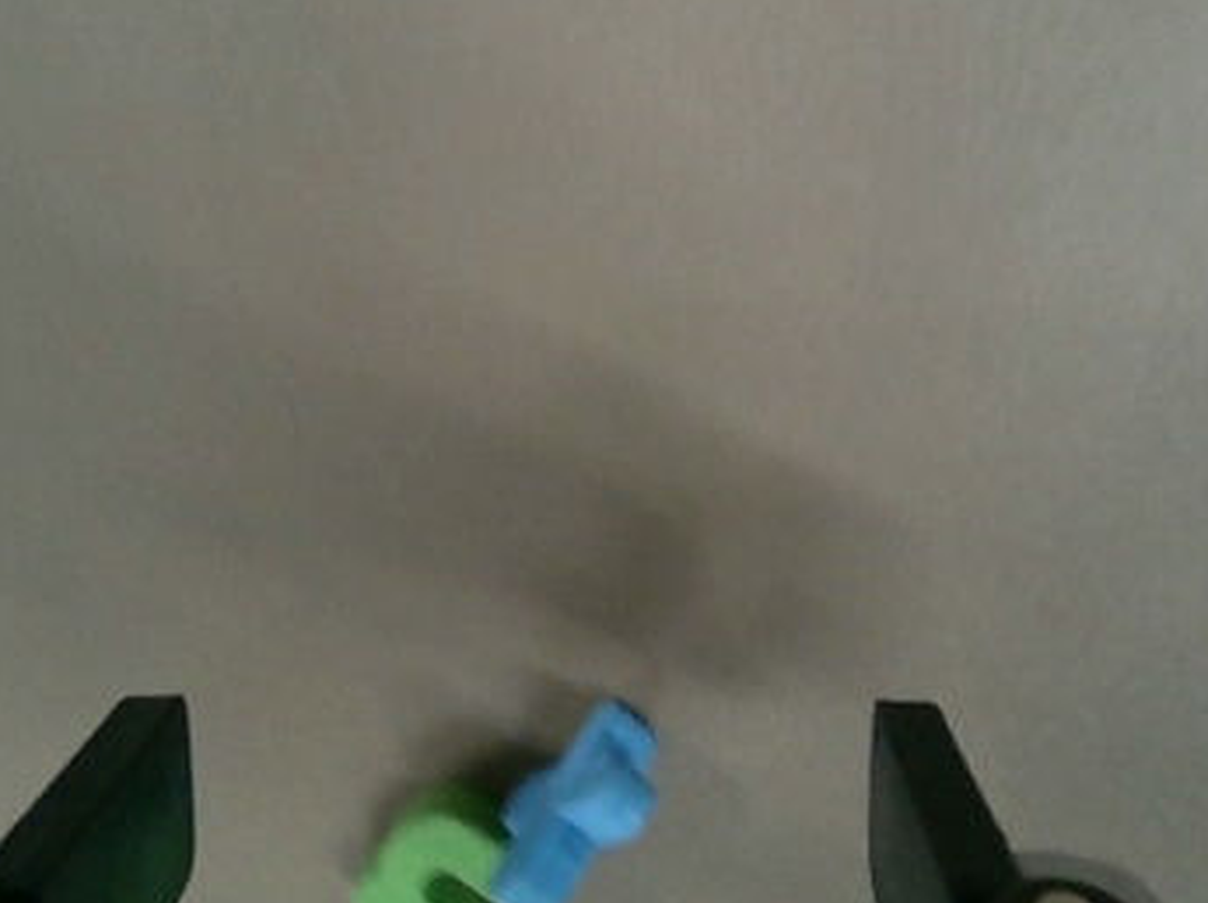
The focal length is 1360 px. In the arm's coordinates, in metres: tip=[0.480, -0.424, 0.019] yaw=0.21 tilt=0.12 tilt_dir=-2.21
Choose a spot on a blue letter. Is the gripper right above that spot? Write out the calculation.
Blue letter: pixel (582, 810)
Where the gripper would land: (554, 702)
Error right in the image ≈ 0.005 m
Error up in the image ≈ -0.008 m
Image right, in the arm's axes = (cos(yaw), sin(yaw)) = (cos(0.21), sin(0.21)) = (0.978, 0.208)
Image up, in the arm's axes = (-sin(yaw), cos(yaw)) = (-0.208, 0.978)
Move = error right × image right + error up × image up = 0.005 × (0.978, 0.208) + (-0.008) × (-0.208, 0.978) = (0.007, -0.007) m
Target = tip + move = (0.480, -0.424) + (0.007, -0.007) = (0.487, -0.431) m
Distance to move = √(0.007² + (-0.007)²) = 0.010 m
Lined up (within 0.02 m)? 0.010 < 0.02, so yes
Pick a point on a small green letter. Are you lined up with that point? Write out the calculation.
Small green letter: pixel (428, 894)
Where the gripper would land: (554, 702)
Error right in the image ≈ -0.017 m
Error up in the image ≈ -0.027 m
Image right, in the arm's axes = (cos(yaw), sin(yaw)) = (cos(0.21), sin(0.21)) = (0.978, 0.208)
Image up, in the arm's axes = (-sin(yaw), cos(yaw)) = (-0.208, 0.978)
Move = error right × image right + error up × image up = -0.017 × (0.978, 0.208) + (-0.027) × (-0.208, 0.978) = (-0.011, -0.030) m
Target = tip + move = (0.480, -0.424) + (-0.011, -0.030) = (0.469, -0.454) m
Distance to move = √((-0.011)² + (-0.030)²) = 0.032 m
Lined up (within 0.02 m)? 0.032 ≥ 0.02, so no
